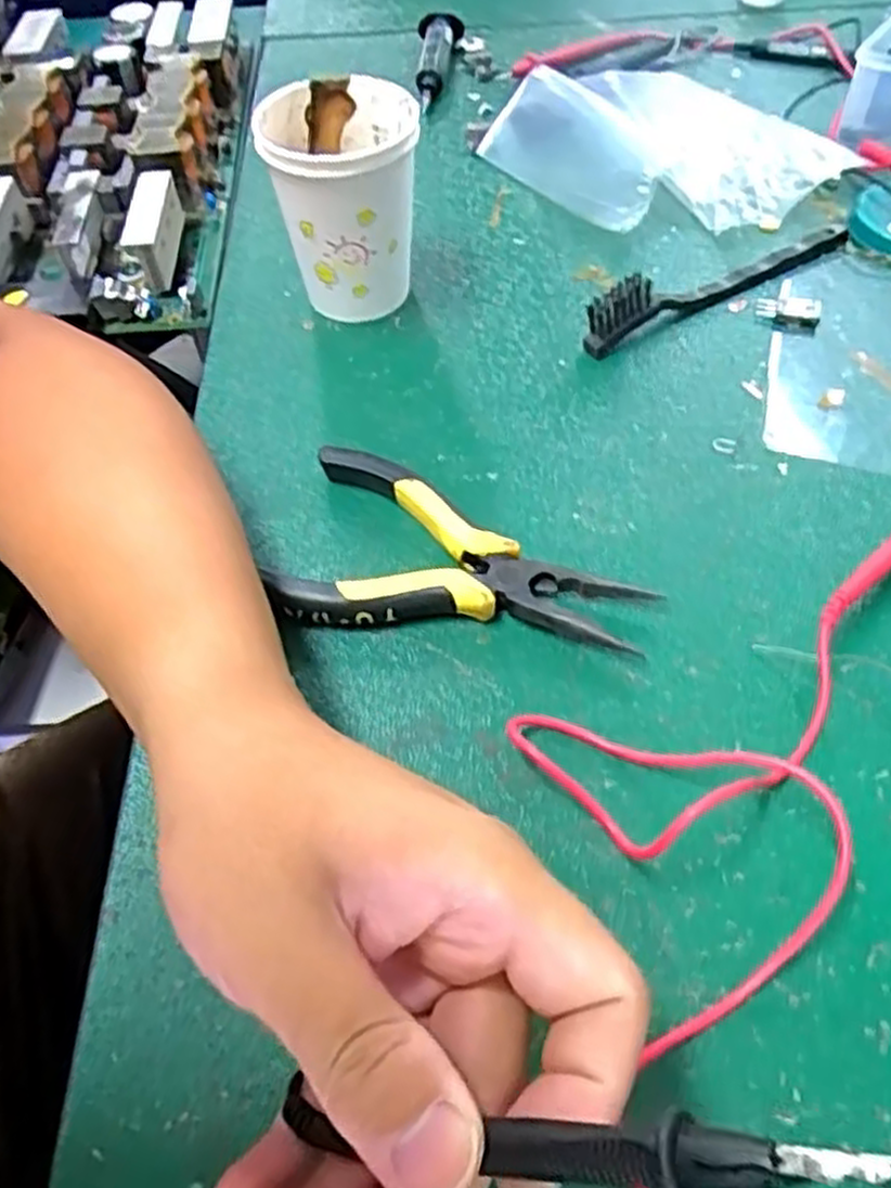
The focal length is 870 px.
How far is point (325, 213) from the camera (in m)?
0.389
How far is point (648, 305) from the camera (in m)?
0.422
